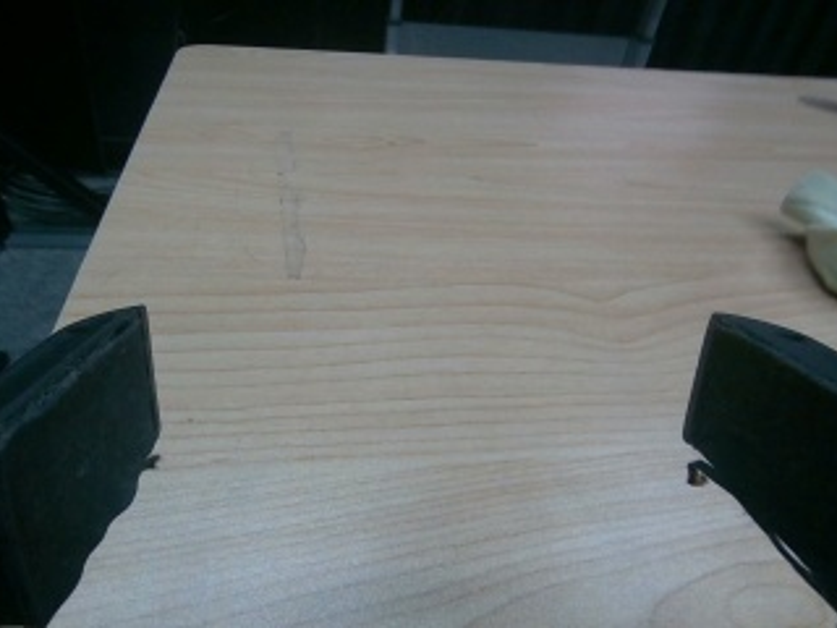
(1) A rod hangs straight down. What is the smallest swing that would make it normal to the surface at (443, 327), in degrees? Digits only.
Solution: 0
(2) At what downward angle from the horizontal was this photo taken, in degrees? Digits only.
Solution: 37
